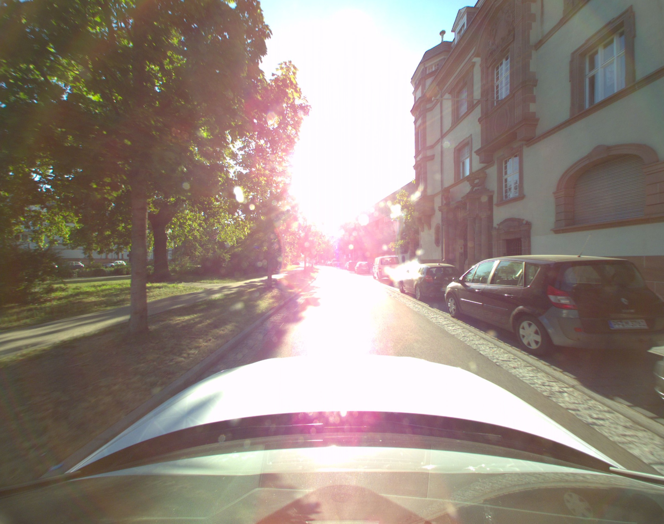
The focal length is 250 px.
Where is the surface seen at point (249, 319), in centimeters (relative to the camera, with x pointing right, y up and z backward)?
(-218, -145, -622)

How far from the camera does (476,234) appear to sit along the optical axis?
48.8 ft

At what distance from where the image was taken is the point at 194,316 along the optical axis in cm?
606

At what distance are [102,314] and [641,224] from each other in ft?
50.9

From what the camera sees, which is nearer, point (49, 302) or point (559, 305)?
point (559, 305)

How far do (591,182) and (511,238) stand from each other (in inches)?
159

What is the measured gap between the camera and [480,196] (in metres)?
14.2

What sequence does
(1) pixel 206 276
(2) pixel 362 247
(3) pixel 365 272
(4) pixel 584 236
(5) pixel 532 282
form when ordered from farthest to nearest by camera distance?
(2) pixel 362 247 > (3) pixel 365 272 > (1) pixel 206 276 > (4) pixel 584 236 > (5) pixel 532 282

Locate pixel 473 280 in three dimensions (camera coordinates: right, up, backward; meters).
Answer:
(3.42, -0.50, -6.24)

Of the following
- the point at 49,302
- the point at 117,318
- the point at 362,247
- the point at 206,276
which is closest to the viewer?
the point at 117,318

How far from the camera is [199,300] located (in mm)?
8692

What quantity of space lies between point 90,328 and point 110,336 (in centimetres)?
115

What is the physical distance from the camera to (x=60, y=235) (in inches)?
636

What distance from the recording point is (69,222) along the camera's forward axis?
1642 cm

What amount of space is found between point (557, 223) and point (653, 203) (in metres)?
2.83

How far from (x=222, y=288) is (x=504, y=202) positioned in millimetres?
15111

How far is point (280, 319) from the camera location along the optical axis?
6610 millimetres

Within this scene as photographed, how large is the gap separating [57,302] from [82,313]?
191 cm

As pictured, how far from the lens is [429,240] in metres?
21.3

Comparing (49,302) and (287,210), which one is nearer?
(49,302)

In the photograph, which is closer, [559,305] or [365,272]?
[559,305]

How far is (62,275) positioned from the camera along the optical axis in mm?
7665

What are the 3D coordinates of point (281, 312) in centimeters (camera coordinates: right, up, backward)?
(-166, -155, -744)
